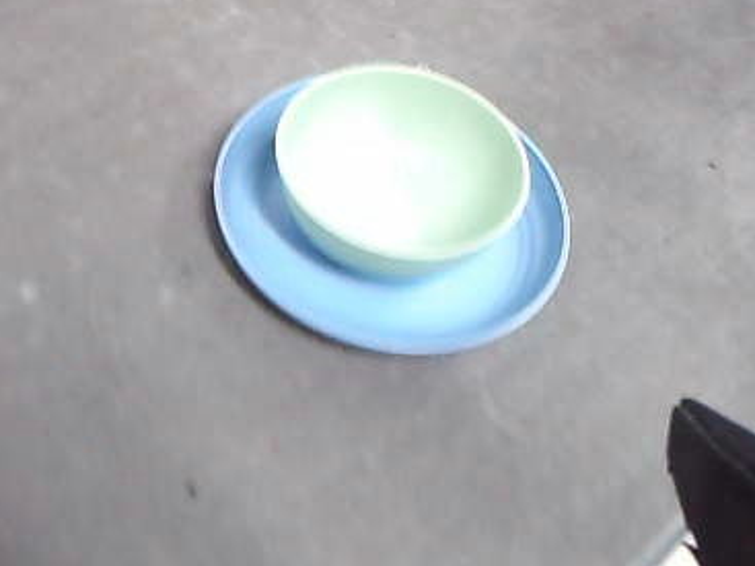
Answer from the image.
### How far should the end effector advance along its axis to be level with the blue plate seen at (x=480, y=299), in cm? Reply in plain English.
Measured along the approach axis, the fingertips are short of the blue plate seen at (x=480, y=299) by 34.7 centimetres.

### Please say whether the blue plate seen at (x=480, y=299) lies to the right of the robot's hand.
yes

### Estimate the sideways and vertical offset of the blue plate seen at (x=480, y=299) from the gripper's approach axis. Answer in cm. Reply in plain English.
In the gripper frame, pointing the fingers straight at the blue plate seen at (x=480, y=299) calls for a shift of 8.1 centimetres to the right and 15.1 centimetres down.

